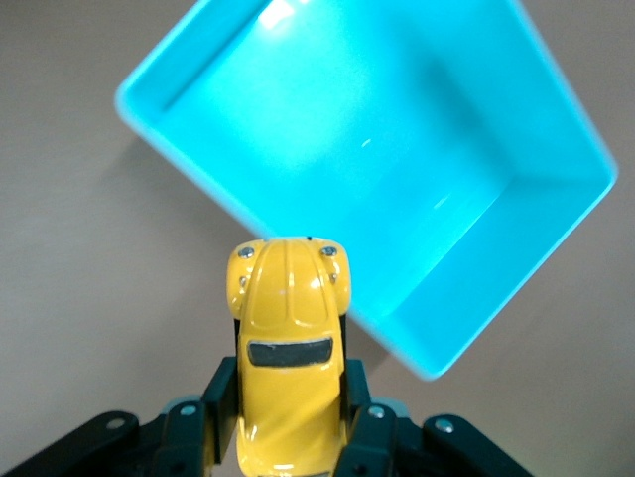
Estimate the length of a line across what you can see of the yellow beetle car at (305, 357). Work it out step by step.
Physical span: about 3.9 cm
Endpoints: (237, 357), (344, 357)
Span in pixels = 344 - 237 = 107 px
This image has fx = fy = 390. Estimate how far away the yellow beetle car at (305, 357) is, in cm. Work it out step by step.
Depth = focal length * physical span / span in pixels = 390 * 3.9 / 107 = 14.2 cm
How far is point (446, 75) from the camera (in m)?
0.378
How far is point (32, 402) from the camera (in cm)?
34.4
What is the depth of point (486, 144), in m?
0.406
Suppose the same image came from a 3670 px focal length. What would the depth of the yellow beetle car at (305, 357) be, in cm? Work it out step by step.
Depth = focal length * physical span / span in pixels = 3670 * 3.9 / 107 = 133.8 cm
